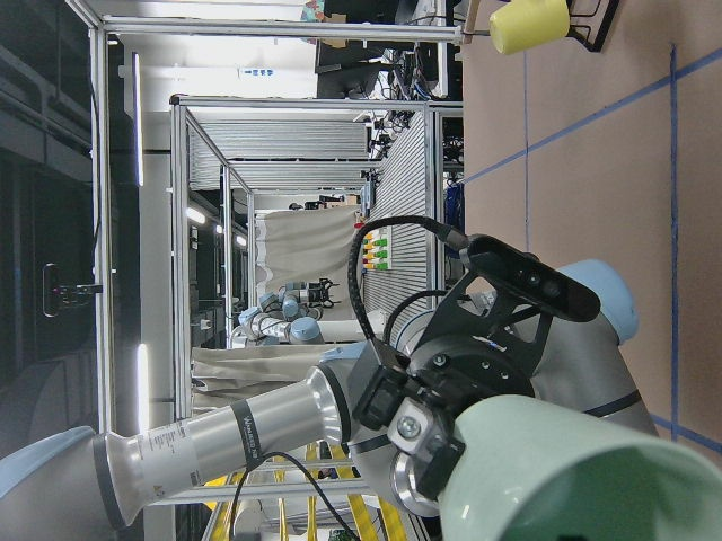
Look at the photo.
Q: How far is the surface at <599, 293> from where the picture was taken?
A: 415mm
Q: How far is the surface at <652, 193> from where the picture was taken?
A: 625mm
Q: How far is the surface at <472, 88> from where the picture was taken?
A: 1298mm
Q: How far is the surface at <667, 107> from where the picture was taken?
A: 597mm
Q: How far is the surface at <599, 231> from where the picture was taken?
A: 745mm
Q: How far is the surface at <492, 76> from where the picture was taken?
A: 1152mm
